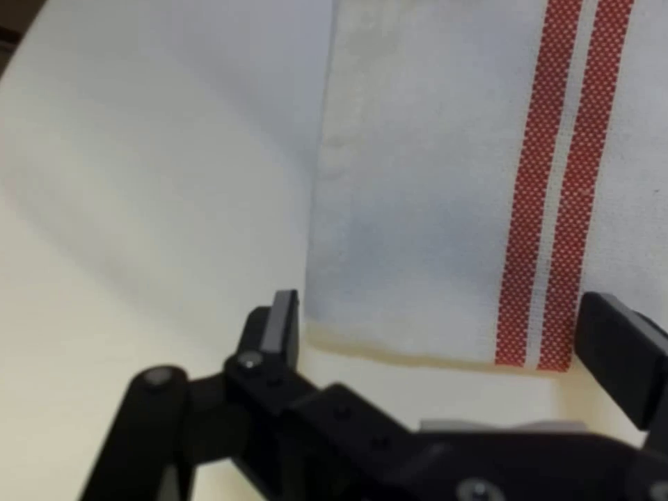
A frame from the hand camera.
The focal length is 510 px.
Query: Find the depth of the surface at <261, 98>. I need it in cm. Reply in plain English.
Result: Looks like 17.7 cm.
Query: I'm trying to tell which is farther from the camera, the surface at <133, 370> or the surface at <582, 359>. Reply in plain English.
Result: It's the surface at <133, 370>.
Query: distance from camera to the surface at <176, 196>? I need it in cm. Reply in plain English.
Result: It's 18.7 cm away.
